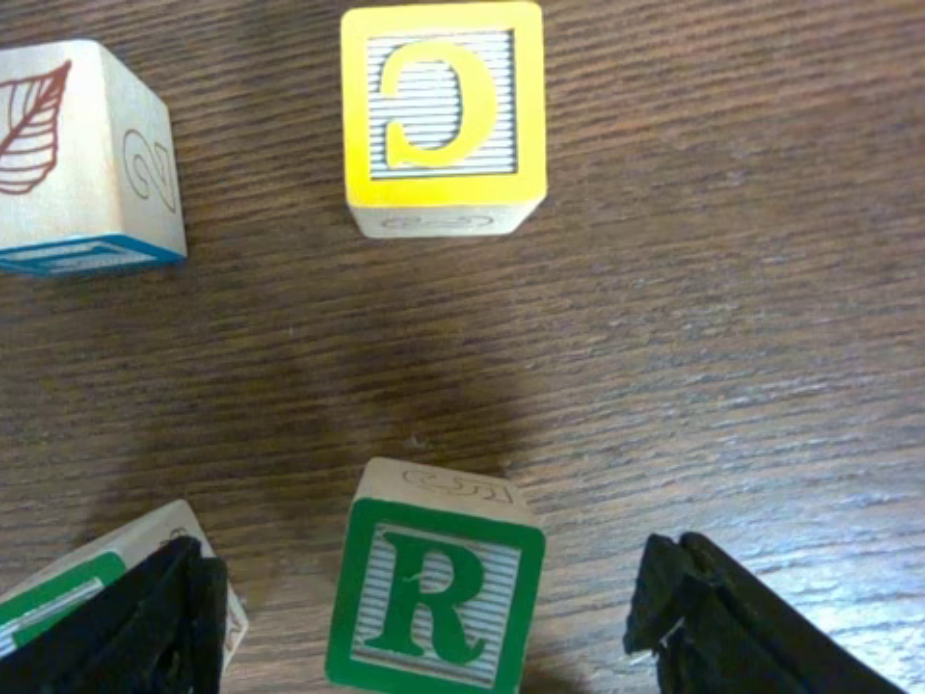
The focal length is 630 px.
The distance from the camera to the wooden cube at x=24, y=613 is four inches.
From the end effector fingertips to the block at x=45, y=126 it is four inches.
